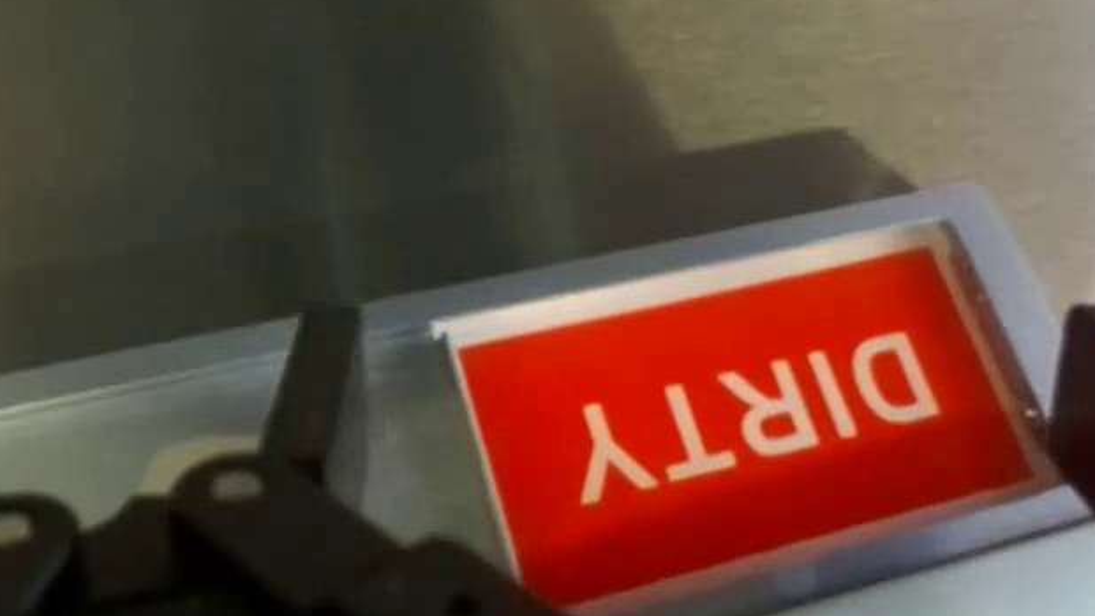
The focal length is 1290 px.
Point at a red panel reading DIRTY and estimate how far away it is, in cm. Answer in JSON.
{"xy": [722, 424], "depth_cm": 17.6}
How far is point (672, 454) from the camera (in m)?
0.17
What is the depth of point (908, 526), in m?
0.17
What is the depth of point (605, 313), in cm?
18.1
